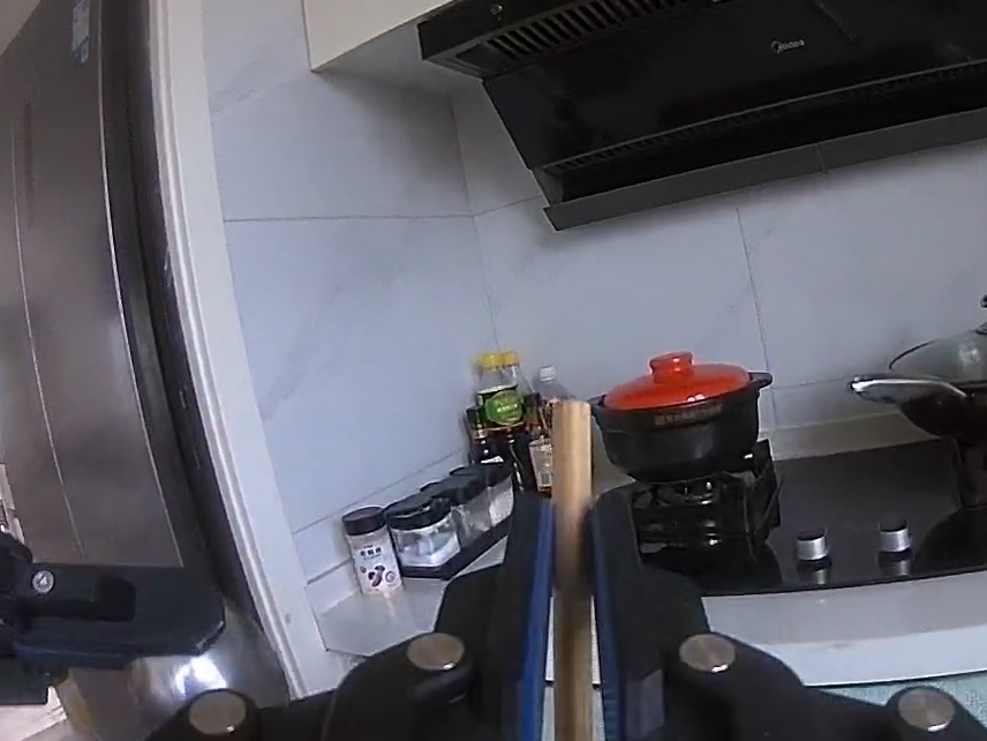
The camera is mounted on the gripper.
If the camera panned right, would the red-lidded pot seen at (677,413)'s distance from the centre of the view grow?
No.
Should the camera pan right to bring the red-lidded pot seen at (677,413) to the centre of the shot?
Yes.
